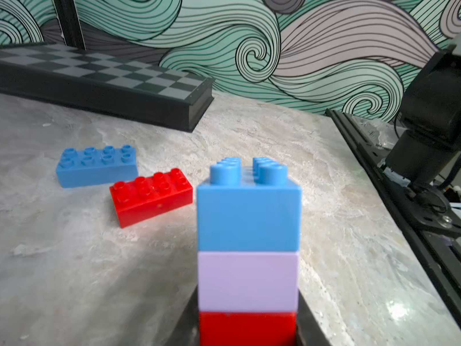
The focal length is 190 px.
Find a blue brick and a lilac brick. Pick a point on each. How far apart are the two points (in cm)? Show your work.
Blue brick: pixel (92, 166), depth ≈ 18.2 cm
Lilac brick: pixel (246, 281), depth ≈ 6.1 cm
Offset across the image ≈ 14.8 cm
Depth offset = 18.2 − 6.1 = 12.1 cm
Straight-line distance = √(offset across the image² + depth offset²) = √(14.8² + 12.1²) = 19.1 cm
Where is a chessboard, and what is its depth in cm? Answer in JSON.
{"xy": [58, 73], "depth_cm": 28.5}
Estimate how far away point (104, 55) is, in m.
0.406
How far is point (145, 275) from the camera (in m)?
0.135
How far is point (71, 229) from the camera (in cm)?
15.1
